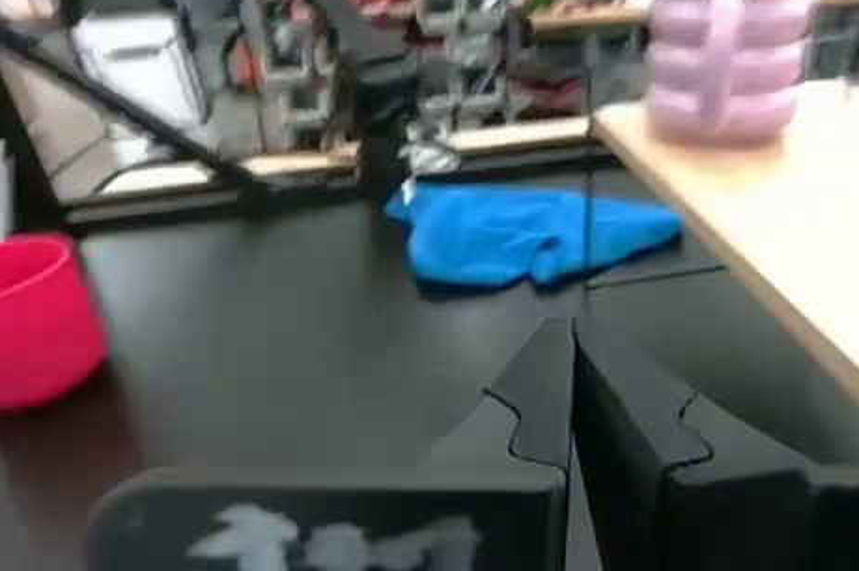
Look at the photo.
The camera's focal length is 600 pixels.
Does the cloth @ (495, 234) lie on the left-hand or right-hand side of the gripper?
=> That's left.
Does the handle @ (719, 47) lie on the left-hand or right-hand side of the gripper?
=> That's right.
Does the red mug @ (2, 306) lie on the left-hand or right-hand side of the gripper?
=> That's left.
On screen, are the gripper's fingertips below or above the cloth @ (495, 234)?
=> The gripper's fingertips appear below the cloth @ (495, 234) in the photo.
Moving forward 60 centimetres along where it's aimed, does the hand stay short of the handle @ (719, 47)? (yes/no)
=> no
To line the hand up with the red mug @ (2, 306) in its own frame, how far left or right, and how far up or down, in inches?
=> You'd move 12 inches to the left and 4 inches down.
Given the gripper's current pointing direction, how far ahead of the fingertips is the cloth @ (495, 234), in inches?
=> Approximately 16 inches.
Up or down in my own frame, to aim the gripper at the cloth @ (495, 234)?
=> To aim directly at the cloth @ (495, 234), the end effector must shift, in its own frame, down.
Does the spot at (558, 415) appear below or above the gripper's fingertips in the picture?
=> In the picture, the spot at (558, 415) is below the gripper's fingertips.
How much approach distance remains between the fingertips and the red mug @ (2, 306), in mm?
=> That'd be 223 millimetres.
